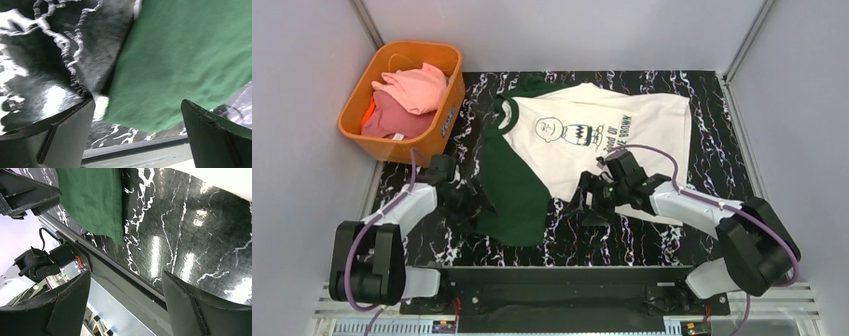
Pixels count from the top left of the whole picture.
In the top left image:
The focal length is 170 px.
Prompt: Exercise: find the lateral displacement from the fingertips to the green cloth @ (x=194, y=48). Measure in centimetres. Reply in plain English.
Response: Measured sideways from the fingers, the position of the green cloth @ (x=194, y=48) is 5.1 cm to the right.

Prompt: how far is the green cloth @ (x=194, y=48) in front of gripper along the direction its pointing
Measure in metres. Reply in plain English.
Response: Looking down the gripper's axis, the fingertips are behind the green cloth @ (x=194, y=48) by 0.036 m.

